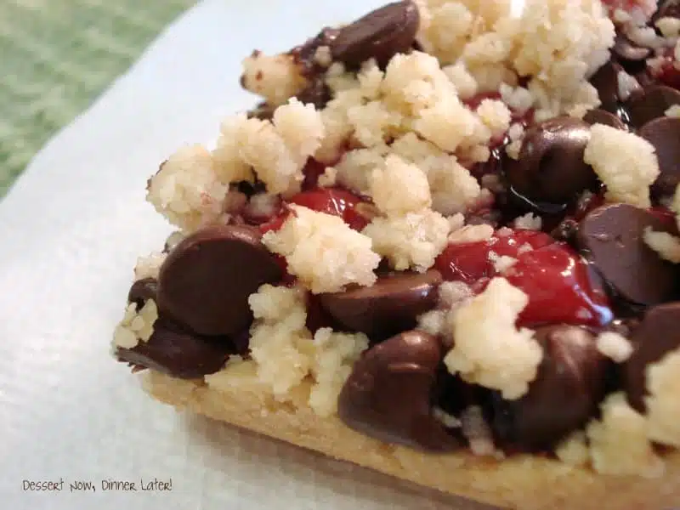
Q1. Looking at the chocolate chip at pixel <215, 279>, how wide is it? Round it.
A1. 1 centimetre.

